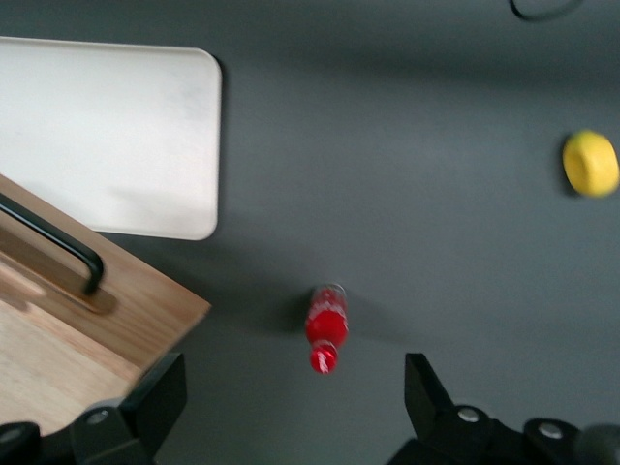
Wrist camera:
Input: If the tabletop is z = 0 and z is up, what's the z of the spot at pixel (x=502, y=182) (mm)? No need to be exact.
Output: About 0 mm
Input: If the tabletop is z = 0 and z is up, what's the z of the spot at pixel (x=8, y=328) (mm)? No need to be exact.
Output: About 353 mm
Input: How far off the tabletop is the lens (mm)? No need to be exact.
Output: About 549 mm
